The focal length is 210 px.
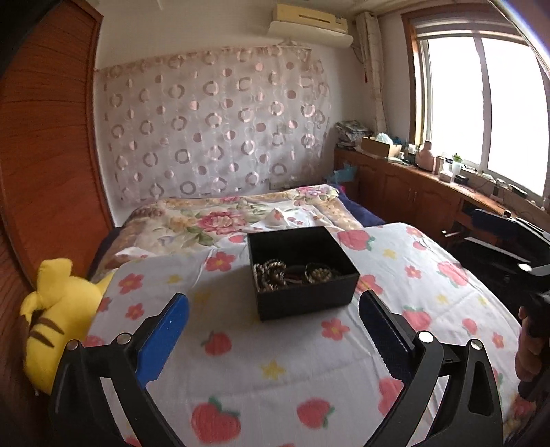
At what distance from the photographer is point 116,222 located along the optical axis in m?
1.793

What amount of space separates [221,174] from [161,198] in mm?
655

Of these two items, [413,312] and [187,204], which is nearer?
[413,312]

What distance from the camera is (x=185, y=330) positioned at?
0.231m

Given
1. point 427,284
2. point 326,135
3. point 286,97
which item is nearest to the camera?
point 427,284

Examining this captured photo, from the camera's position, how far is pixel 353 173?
1.843 m

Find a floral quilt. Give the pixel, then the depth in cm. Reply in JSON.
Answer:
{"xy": [233, 220], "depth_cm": 110.3}

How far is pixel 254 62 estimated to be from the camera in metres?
1.494

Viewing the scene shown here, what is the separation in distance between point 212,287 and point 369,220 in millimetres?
995

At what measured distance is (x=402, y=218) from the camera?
1423mm

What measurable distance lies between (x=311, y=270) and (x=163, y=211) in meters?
1.083

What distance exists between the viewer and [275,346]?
21.6 cm

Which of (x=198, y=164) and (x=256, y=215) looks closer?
(x=256, y=215)

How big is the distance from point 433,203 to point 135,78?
2.648 metres

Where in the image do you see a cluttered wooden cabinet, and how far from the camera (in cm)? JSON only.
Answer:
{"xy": [412, 185], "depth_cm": 127.3}

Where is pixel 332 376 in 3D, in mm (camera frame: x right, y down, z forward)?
(60, 148, 178)

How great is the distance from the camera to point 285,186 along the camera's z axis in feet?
7.190

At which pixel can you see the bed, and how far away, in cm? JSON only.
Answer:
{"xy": [309, 360], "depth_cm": 19.8}

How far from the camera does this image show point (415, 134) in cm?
148.0

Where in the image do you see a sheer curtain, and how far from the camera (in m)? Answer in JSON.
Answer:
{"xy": [213, 130], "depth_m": 1.731}

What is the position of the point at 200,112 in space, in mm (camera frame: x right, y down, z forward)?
(-671, -1105, 1610)
